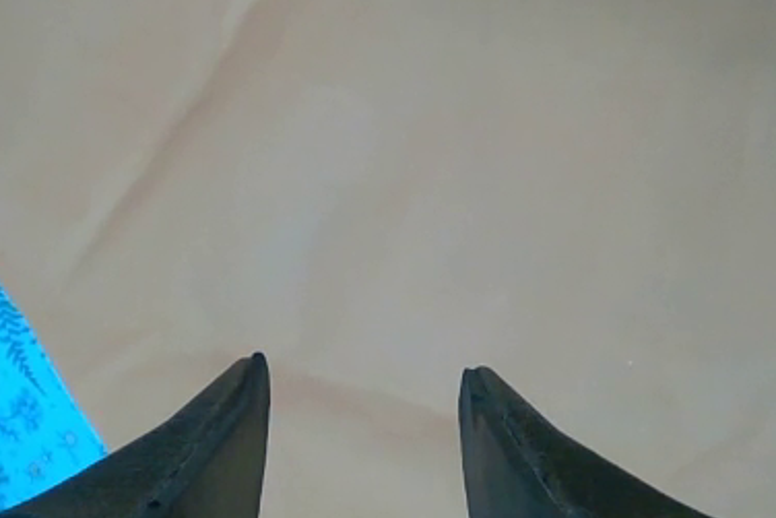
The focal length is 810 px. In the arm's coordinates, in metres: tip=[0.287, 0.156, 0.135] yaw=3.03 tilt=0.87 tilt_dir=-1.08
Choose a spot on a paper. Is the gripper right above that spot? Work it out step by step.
Paper: at (611, 93)
Spot straight below the gripper: (590, 276)
Error right in the image ~ 0.004 m
Error up in the image ~ 0.055 m
Image right, in the arm's axes = (cos(yaw), sin(yaw)) = (cos(3.03), sin(3.03)) = (-0.994, 0.111)
Image up, in the arm's axes = (-sin(yaw), cos(yaw)) = (-0.111, -0.994)
Move = error right * image right + error up * image up = 0.004 * (-0.994, 0.111) + 0.055 * (-0.111, -0.994) = (-0.010, -0.054) m
Goal = tip + move = (0.287, 0.156) + (-0.010, -0.054) = (0.277, 0.102) m
Length of the move = sqrt((-0.010)**2 + (-0.054)**2) = 0.055 m
Lined up (within 0.02 m)? 0.055 >= 0.02, so no
